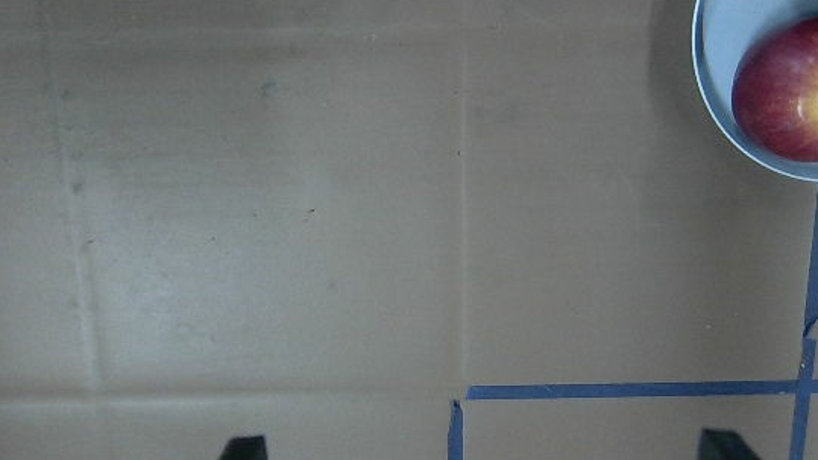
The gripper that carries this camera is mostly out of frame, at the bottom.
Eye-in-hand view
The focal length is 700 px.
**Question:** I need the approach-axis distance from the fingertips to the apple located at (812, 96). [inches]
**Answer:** 8.4 in

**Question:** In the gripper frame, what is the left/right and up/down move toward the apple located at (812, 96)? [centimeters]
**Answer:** right 18.8 cm, then up 9.1 cm

